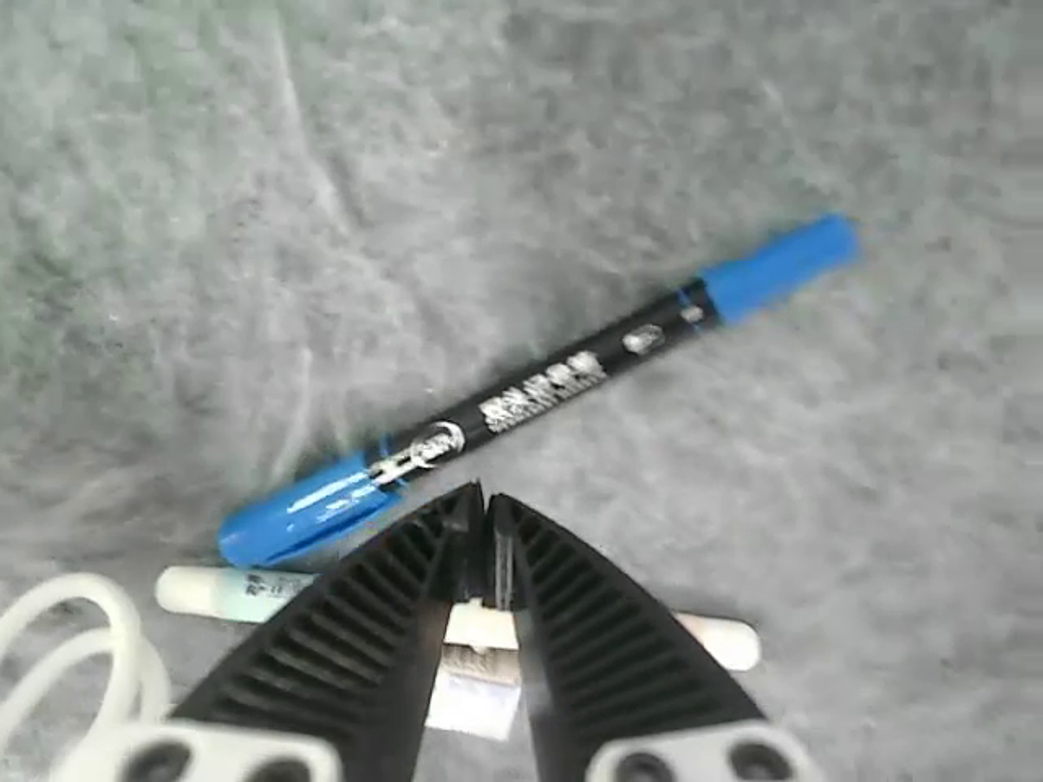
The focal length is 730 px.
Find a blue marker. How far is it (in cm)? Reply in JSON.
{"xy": [538, 391], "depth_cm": 14.8}
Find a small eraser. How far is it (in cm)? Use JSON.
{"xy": [473, 691], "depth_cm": 17.5}
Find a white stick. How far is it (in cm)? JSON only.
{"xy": [214, 588], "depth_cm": 16.9}
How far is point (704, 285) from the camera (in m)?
0.14
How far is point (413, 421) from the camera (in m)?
0.15
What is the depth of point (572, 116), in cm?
12.8
